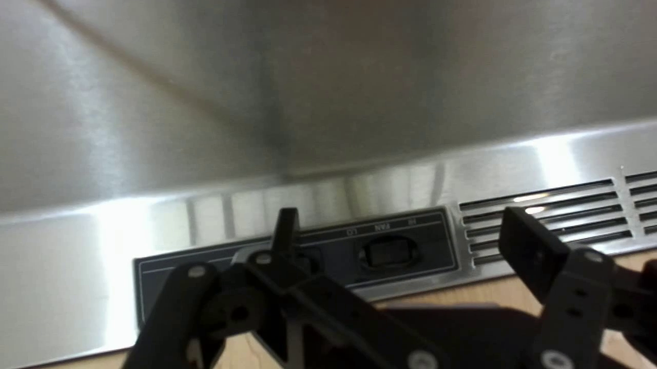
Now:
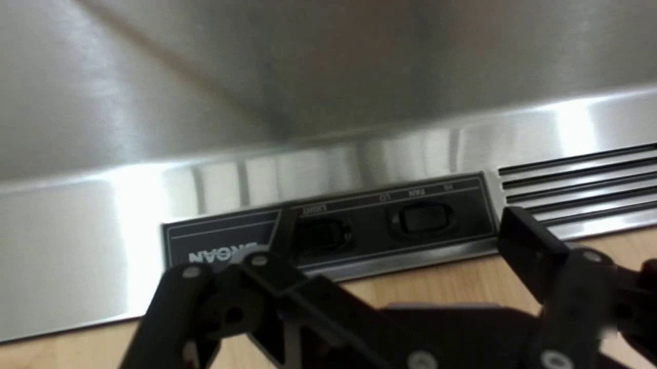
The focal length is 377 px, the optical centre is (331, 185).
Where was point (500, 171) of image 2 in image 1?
[461, 206]
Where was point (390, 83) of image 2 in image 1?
[354, 128]
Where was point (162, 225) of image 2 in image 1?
[134, 260]
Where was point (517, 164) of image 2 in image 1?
[476, 200]
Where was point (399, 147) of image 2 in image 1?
[366, 184]
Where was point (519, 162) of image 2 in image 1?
[478, 197]
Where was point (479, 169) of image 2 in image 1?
[442, 204]
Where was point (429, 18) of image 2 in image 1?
[386, 76]
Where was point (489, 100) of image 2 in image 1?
[450, 141]
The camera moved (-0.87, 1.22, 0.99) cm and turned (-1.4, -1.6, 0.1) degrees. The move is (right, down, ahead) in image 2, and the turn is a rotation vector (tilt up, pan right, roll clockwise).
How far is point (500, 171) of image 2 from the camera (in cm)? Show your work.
Same point in image 1: (461, 206)
Lens distortion: small
Corrected for the turn = (461, 206) rotated by (1.4, 1.6, -0.1) degrees = (473, 197)
Parallax in x = 473 - 500 = -27 px
Pixels from centre = 473 - 331 = 142 px
Depth = (focal length * move right - pixels from centre * move ahead) / parallax = (377 * (-0.87) - 142 * 0.99) / (-27) = (-327.99 - 140.58) / (-27) = -468.57 / (-27) = 17.4 cm
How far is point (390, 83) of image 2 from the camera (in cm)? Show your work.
Same point in image 1: (354, 128)
Lens distortion: small
Corrected for the turn = (354, 128) rotated by (1.4, 1.6, -0.1) degrees = (365, 118)
Parallax in y = 118 - 83 = 35 px
Pixels from centre = 118 - 185 = -67 px
Depth = (focal length * move down - pixels from centre * move ahead) / parallax = (377 * 1.22 - (-67) * 0.99) / 35 = (459.94 - (-66.33)) / 35 = 526.27 / 35 = 15.0 cm
